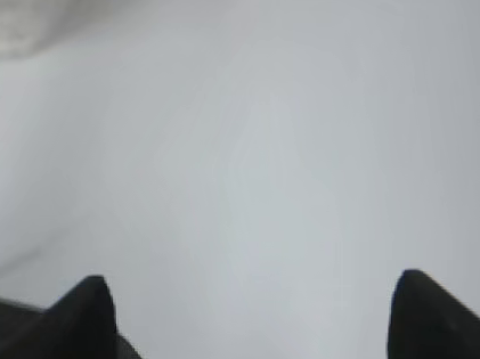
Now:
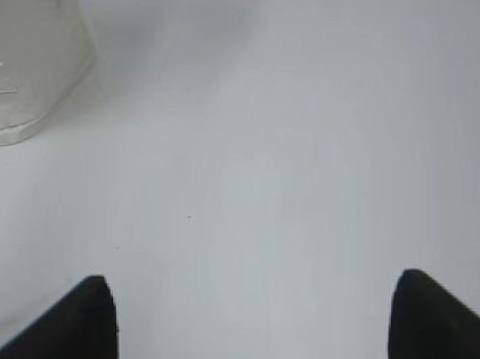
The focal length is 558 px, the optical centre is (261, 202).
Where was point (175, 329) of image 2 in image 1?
[197, 268]
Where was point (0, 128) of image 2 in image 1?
[6, 39]
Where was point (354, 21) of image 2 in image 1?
out of view
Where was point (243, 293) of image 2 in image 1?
[269, 232]
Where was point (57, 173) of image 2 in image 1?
[70, 92]
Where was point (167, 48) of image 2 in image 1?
out of view
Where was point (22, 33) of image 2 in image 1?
out of view
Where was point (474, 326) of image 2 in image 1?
on the gripper
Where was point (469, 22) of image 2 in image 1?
out of view
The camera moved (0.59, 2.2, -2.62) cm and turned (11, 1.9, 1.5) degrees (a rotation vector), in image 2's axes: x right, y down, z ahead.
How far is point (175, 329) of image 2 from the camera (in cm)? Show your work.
Match in image 1: (197, 268)
Lens distortion: small
Without the rotation = (197, 268) rotated by (-11, -1.9, -1.5) degrees = (178, 383)
Disparity in y = 383 - 329 = 54 px
Pixels from centre = 383 - 202 = 181 px
Depth = (focal length * move down - pixels from centre * move ahead) / disparity = (558 * 2.2 - 181 * (-2.62)) / 54 = (1227.6 - (-474.22)) / 54 = 1701.82 / 54 = 31.5 cm
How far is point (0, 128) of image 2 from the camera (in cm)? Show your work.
Match in image 1: (6, 39)
Lens distortion: small
Without the rotation = (6, 39) rotated by (-11, -1.9, -1.5) degrees = (-10, 156)
Disparity in y = 156 - 128 = 28 px
Pixels from centre = 156 - 202 = -46 px
Depth = (focal length * move down - pixels from centre * move ahead) / disparity = (558 * 2.2 - (-46) * (-2.62)) / 28 = (1227.6 - 120.52) / 28 = 1107.08 / 28 = 39.5 cm
